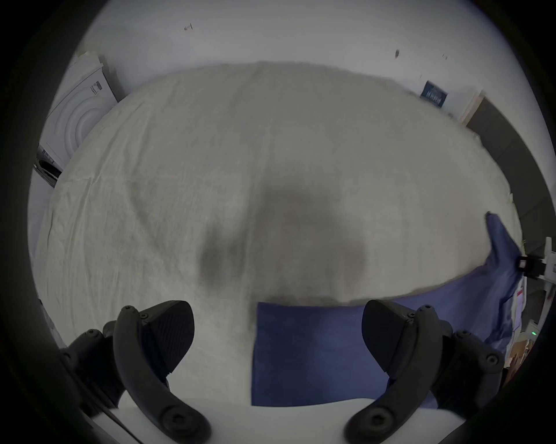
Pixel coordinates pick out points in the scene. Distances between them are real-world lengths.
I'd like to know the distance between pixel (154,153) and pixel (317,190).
Close to 0.269 m.
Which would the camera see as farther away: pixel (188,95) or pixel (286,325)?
pixel (188,95)
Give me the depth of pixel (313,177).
Maybe 0.185 m.
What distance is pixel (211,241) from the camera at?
The camera is 0.156 m from pixel (211,241).
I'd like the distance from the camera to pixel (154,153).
The camera is 0.209 m from pixel (154,153).
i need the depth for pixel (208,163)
Maybe 0.194 m.
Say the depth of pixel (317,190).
0.178 m from the camera.
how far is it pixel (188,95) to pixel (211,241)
It comes to 0.419 m.
